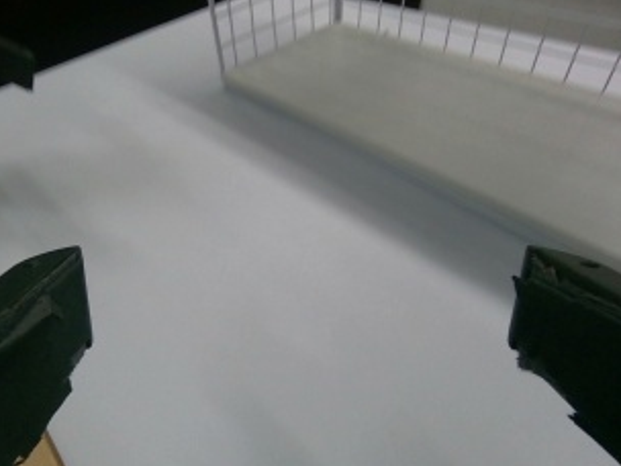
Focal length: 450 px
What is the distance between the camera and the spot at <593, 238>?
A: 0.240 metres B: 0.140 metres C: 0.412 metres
A
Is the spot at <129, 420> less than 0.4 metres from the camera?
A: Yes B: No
A
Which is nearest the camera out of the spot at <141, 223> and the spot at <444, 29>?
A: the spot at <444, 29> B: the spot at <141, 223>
B
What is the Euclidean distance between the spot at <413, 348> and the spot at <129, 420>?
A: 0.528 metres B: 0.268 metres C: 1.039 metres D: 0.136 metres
D
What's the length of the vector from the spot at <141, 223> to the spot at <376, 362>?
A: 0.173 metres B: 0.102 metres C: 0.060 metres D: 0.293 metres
A
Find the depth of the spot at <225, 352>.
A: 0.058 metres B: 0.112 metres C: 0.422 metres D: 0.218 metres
D
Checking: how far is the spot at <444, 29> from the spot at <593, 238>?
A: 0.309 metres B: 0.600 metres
A
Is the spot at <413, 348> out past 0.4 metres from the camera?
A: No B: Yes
A
